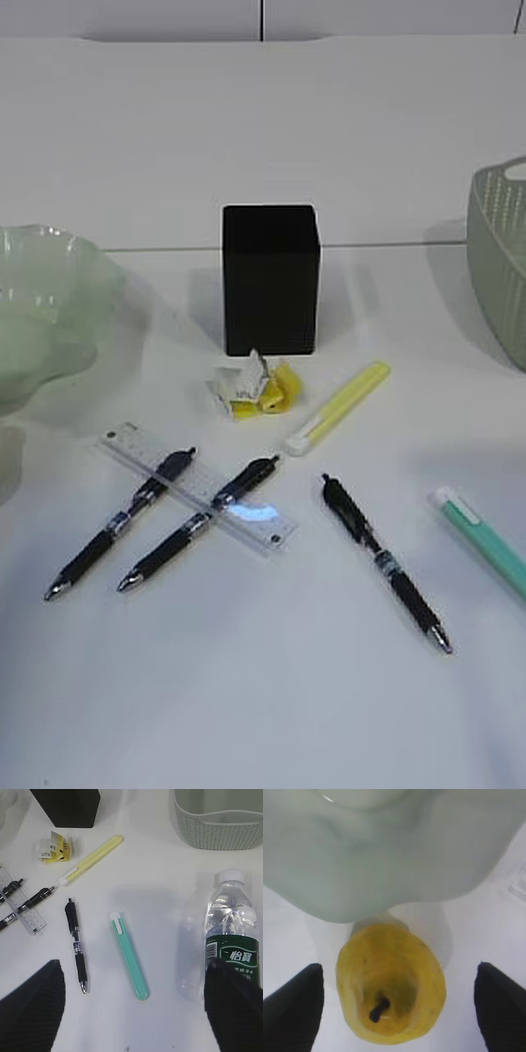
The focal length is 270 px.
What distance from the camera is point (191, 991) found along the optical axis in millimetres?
347

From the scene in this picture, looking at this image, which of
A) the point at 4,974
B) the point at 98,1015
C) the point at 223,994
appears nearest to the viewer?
the point at 223,994

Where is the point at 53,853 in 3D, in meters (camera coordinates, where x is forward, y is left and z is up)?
(0.440, 0.127, 0.110)

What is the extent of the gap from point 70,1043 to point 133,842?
1.018 feet

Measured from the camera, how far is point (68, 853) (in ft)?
1.492

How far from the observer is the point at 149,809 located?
1.504ft

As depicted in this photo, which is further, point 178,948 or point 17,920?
point 17,920

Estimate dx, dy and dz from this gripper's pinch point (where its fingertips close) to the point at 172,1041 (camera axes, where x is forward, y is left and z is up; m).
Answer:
(0.210, -0.049, -0.125)

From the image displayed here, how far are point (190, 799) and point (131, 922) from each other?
234 mm

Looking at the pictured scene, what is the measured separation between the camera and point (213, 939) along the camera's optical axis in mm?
315

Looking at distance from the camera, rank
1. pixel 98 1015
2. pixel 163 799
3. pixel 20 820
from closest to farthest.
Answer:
pixel 98 1015 → pixel 163 799 → pixel 20 820

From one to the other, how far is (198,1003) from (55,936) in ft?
0.735

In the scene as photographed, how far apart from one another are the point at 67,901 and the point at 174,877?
171mm

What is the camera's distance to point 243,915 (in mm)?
317

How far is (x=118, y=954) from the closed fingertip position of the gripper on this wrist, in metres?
0.262

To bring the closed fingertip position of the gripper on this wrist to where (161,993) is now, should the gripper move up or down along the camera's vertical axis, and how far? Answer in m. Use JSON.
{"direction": "down", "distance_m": 0.073}

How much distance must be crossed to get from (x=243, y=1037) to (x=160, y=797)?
456 mm

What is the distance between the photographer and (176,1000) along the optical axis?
0.346 meters

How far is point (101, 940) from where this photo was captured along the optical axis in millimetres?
394

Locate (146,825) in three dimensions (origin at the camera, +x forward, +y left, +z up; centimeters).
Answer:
(44.9, -2.5, 16.0)

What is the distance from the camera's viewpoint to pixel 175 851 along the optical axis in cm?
42.1

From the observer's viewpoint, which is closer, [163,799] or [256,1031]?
[256,1031]

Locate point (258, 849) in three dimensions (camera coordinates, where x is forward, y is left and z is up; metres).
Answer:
(0.395, -0.188, 0.105)

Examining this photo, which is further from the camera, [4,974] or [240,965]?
[4,974]

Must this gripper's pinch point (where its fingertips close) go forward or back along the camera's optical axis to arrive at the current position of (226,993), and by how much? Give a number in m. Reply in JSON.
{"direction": "back", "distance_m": 0.025}

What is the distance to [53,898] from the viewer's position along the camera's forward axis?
1.426 ft

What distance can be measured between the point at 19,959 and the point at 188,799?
1.218 feet
